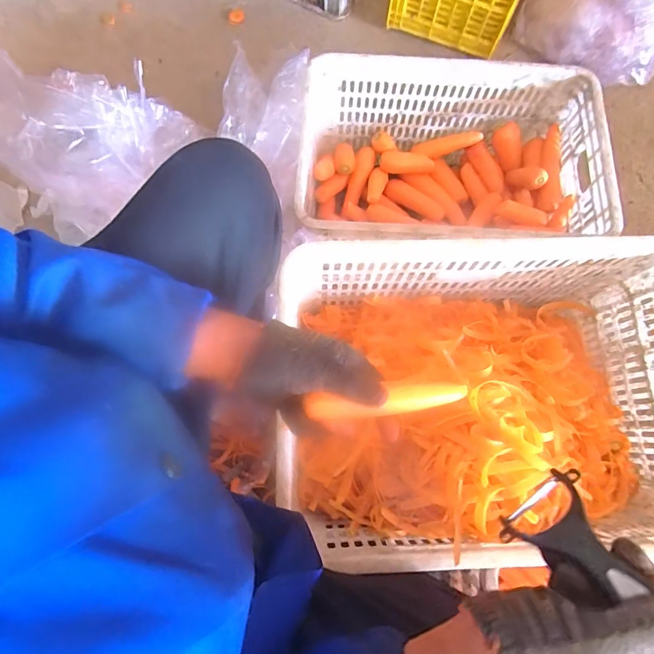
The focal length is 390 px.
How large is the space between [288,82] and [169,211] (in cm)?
43.9

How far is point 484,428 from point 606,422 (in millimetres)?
288

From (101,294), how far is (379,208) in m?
0.658

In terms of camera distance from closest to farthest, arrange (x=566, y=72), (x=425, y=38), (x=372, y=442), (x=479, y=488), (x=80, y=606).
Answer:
(x=80, y=606)
(x=479, y=488)
(x=372, y=442)
(x=566, y=72)
(x=425, y=38)

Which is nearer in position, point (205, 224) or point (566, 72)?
point (205, 224)

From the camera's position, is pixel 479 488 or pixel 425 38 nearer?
pixel 479 488

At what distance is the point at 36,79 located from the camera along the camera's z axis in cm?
60.2

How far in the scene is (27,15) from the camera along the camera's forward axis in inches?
44.33

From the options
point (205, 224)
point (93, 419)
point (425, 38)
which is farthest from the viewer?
point (425, 38)

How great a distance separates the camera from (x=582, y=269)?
2.141ft

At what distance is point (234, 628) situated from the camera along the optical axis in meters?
0.239

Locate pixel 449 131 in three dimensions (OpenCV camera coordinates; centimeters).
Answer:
(26.7, -42.4, 85.6)

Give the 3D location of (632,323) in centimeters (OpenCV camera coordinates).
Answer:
(53.0, -0.7, 68.5)

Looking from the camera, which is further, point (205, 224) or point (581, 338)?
point (581, 338)

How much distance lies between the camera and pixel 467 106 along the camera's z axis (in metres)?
0.796

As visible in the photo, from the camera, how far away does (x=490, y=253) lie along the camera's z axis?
1.916ft

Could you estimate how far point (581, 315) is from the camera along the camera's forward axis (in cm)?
81.7

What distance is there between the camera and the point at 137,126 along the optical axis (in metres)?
0.703

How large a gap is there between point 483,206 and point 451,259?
291mm

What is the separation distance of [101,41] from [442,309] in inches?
47.11

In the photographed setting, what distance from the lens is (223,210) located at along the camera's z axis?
1.452ft

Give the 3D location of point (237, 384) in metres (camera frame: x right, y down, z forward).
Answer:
(-0.076, 0.049, 0.336)

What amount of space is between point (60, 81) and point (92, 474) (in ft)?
2.177
